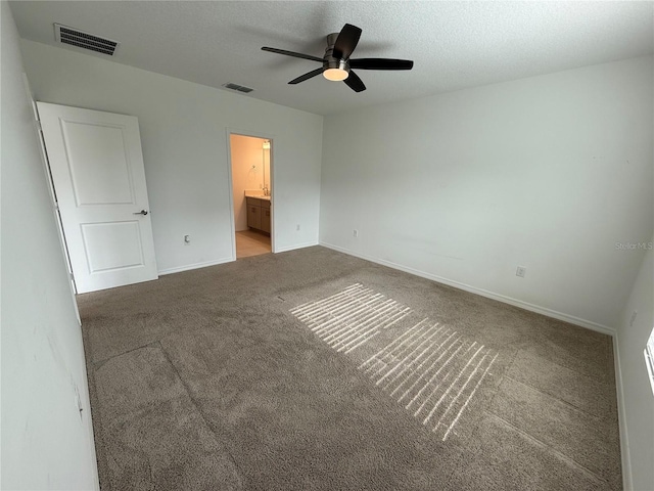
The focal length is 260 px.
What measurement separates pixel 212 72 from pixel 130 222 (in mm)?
1942

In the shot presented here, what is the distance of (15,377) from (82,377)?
143cm

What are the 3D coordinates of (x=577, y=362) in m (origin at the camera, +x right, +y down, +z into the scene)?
(2.00, 0.93, 2.11)

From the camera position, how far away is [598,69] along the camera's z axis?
90.4 inches

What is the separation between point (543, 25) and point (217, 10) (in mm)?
2238

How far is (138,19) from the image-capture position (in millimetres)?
1961

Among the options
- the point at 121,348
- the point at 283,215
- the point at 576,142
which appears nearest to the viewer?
the point at 121,348

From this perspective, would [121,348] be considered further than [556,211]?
No

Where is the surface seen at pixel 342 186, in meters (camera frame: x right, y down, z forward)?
(0.28, -1.04, 4.66)

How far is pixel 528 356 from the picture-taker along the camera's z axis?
2170 mm

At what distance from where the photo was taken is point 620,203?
7.63 ft

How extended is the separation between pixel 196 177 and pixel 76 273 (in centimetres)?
171

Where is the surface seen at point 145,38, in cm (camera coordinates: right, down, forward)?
(-153, -174, 223)

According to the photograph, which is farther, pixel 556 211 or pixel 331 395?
pixel 556 211

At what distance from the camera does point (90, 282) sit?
9.72ft

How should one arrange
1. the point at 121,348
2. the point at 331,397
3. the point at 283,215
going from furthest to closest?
the point at 283,215
the point at 121,348
the point at 331,397

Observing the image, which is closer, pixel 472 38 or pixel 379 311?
pixel 472 38

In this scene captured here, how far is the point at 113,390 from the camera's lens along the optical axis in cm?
169

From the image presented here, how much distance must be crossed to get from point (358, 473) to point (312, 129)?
183 inches

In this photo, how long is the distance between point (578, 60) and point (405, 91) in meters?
1.58

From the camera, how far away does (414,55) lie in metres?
2.32

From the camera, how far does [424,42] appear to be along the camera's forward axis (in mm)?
2094

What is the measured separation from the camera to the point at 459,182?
3270mm
